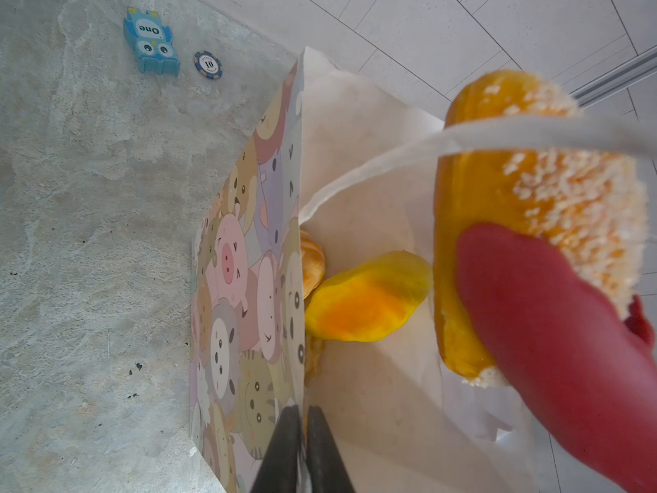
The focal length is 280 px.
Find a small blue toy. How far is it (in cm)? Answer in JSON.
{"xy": [147, 34], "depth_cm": 34.4}
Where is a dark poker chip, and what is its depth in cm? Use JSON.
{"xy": [208, 64], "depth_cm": 39.9}
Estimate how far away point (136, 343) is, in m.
0.286
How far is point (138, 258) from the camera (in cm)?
30.2
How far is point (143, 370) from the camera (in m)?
0.284
